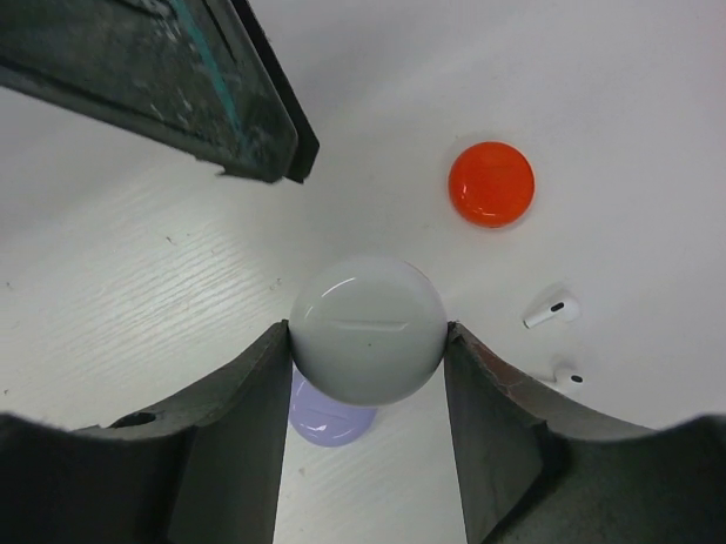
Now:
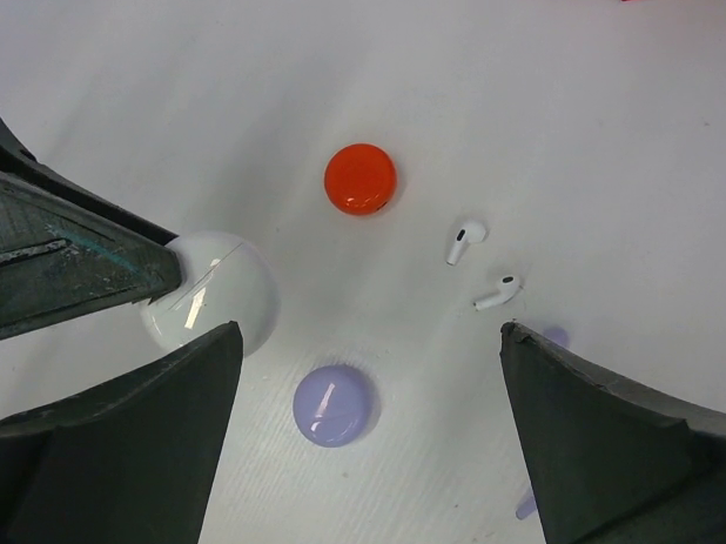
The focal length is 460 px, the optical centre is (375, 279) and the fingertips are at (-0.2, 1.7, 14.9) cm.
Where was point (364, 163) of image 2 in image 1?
[506, 175]
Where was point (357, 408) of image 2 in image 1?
[360, 419]
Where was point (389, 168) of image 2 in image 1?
[527, 196]
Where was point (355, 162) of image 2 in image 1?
[497, 167]
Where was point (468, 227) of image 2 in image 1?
[568, 304]
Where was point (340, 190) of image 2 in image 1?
[463, 180]
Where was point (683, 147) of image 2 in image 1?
out of view
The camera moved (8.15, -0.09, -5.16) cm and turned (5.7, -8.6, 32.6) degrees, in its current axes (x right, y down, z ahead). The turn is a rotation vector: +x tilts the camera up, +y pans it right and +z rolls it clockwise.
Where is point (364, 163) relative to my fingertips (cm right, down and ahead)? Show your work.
Match in image 1: (506, 175)
Lens distortion: small
With the camera's turn undone = (506, 175) rotated by (-5.7, 8.6, -32.6) degrees = (509, 142)
Parallax in x = 509 - 364 = 145 px
Pixels from centre = 509 - 375 = 134 px
Depth = (focal length * move right - pixels from centre * move ahead) / parallax = (460 * 8.15 - 134 * (-5.16)) / 145 = (3749 - (-691.44)) / 145 = 4440.44 / 145 = 30.6 cm
Right of the camera = (x - centre x) * depth / focal length = (364 - 375) * 30.6 / 460 = -0.7 cm
Down from the camera = (y - centre y) * depth / focal length = (163 - 279) * 30.6 / 460 = -7.7 cm
Offset = (right, down, depth) - fingertips = (-0.7, -7.7, 30.6) - (-0.2, 1.7, 14.9) = (-0.5, -9.4, 15.7) cm
Is that point where the fingertips would close? no
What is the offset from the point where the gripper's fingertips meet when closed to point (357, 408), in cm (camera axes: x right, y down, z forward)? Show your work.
Match in image 1: (360, 419)
Lens distortion: small
With the camera's turn undone = (360, 419) rotated by (-5.7, 8.6, -32.6) degrees = (522, 437)
Parallax in x = 522 - 357 = 165 px
Pixels from centre = 522 - 375 = 147 px
Depth = (focal length * move right - pixels from centre * move ahead) / parallax = (460 * 8.15 - 147 * (-5.16)) / 165 = (3749 - (-758.52)) / 165 = 4507.52 / 165 = 27.3 cm
Right of the camera = (x - centre x) * depth / focal length = (357 - 375) * 27.3 / 460 = -1.1 cm
Down from the camera = (y - centre y) * depth / focal length = (408 - 279) * 27.3 / 460 = 7.7 cm
Offset = (right, down, depth) - fingertips = (-1.1, 7.7, 27.3) - (-0.2, 1.7, 14.9) = (-0.9, 6.0, 12.4) cm
Is that point where the fingertips would close? no
